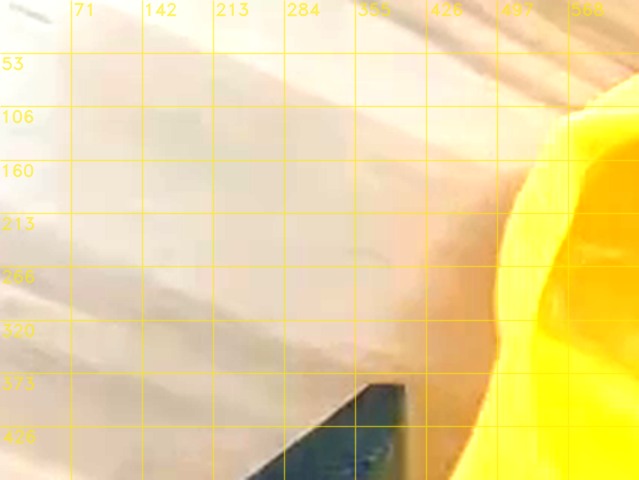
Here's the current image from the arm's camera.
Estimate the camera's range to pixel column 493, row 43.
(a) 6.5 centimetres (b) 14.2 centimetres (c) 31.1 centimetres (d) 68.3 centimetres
b
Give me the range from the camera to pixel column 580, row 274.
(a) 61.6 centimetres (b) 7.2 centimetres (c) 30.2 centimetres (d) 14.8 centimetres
d
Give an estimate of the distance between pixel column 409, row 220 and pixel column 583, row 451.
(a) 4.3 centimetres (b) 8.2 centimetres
a
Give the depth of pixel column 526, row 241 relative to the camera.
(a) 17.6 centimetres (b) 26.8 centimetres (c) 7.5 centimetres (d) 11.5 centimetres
d
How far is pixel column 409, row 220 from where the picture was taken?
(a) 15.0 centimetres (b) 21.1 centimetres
a
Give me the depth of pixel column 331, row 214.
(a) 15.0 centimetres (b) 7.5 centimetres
a
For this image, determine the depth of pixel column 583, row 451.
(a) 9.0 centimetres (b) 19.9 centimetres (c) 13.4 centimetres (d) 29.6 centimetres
c
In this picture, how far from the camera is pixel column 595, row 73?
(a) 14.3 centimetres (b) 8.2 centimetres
a
